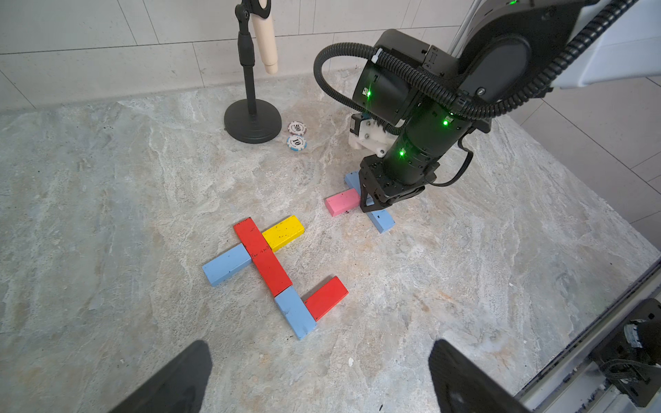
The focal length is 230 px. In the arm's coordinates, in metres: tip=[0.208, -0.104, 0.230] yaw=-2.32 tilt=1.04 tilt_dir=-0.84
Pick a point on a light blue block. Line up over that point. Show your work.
Light blue block: at (287, 300)
Where the gripper would land: (293, 364)
Offset right in the image ≈ -0.013 m
Offset up in the image ≈ 0.068 m
Image right, in the arm's axes = (cos(yaw), sin(yaw)) = (cos(-2.32), sin(-2.32)) = (-0.681, -0.732)
Image up, in the arm's axes = (-sin(yaw), cos(yaw)) = (0.732, -0.681)
Move = offset right × image right + offset up × image up = -0.013 × (-0.681, -0.732) + 0.068 × (0.732, -0.681) = (0.059, -0.037) m
New position = tip + move = (0.208, -0.104) + (0.059, -0.037) = (0.267, -0.141) m
Distance to move = √(0.059² + (-0.037)²) = 0.070 m
Lined up to begin with (within 0.02 m)? 0.070 ≥ 0.02, so no
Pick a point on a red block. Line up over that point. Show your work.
Red block: at (265, 260)
Where the gripper would land: (293, 364)
Offset right in the image ≈ -0.049 m
Offset up in the image ≈ 0.119 m
Image right, in the arm's axes = (cos(yaw), sin(yaw)) = (cos(-2.32), sin(-2.32)) = (-0.681, -0.732)
Image up, in the arm's axes = (-sin(yaw), cos(yaw)) = (0.732, -0.681)
Move = offset right × image right + offset up × image up = -0.049 × (-0.681, -0.732) + 0.119 × (0.732, -0.681) = (0.120, -0.045) m
New position = tip + move = (0.208, -0.104) + (0.120, -0.045) = (0.328, -0.149) m
Distance to move = √(0.120² + (-0.045)²) = 0.128 m
Lined up to begin with (within 0.02 m)? 0.128 ≥ 0.02, so no
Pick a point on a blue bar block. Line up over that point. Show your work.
Blue bar block: at (382, 220)
Where the gripper would land: (293, 364)
Offset right in the image ≈ 0.139 m
Offset up in the image ≈ 0.200 m
Image right, in the arm's axes = (cos(yaw), sin(yaw)) = (cos(-2.32), sin(-2.32)) = (-0.681, -0.732)
Image up, in the arm's axes = (-sin(yaw), cos(yaw)) = (0.732, -0.681)
Move = offset right × image right + offset up × image up = 0.139 × (-0.681, -0.732) + 0.200 × (0.732, -0.681) = (0.052, -0.238) m
New position = tip + move = (0.208, -0.104) + (0.052, -0.238) = (0.260, -0.342) m
Distance to move = √(0.052² + (-0.238)²) = 0.244 m
Lined up to begin with (within 0.02 m)? 0.244 ≥ 0.02, so no
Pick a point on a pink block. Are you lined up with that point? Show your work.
Pink block: at (345, 201)
Where the gripper would land: (293, 364)
Offset right in the image ≈ 0.074 m
Offset up in the image ≈ 0.227 m
Image right, in the arm's axes = (cos(yaw), sin(yaw)) = (cos(-2.32), sin(-2.32)) = (-0.681, -0.732)
Image up, in the arm's axes = (-sin(yaw), cos(yaw)) = (0.732, -0.681)
Move = offset right × image right + offset up × image up = 0.074 × (-0.681, -0.732) + 0.227 × (0.732, -0.681) = (0.116, -0.209) m
New position = tip + move = (0.208, -0.104) + (0.116, -0.209) = (0.324, -0.313) m
Distance to move = √(0.116² + (-0.209)²) = 0.239 m
Lined up (within 0.02 m)? 0.239 ≥ 0.02, so no
